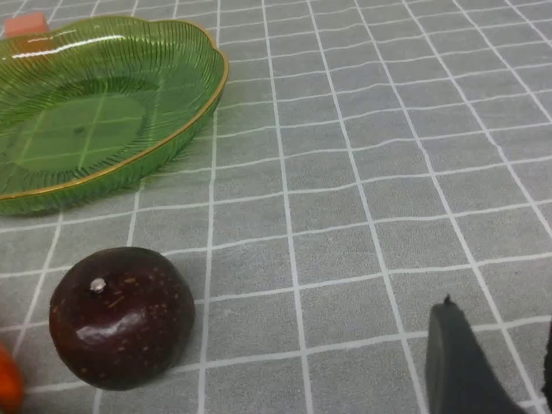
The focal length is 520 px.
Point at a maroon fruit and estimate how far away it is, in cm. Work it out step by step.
Location: (121, 317)
Endpoints: (85, 258), (156, 374)
Size in pixels = √((156 - 85)² + (374 - 258)²) = 136 px
True size ≈ 6.3 cm
Distance = focal length · true size / size in pixels = 520 · 6.3 / 136 = 24.1 cm
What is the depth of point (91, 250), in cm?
32.2
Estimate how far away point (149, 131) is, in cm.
41.3
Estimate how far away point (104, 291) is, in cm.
22.6
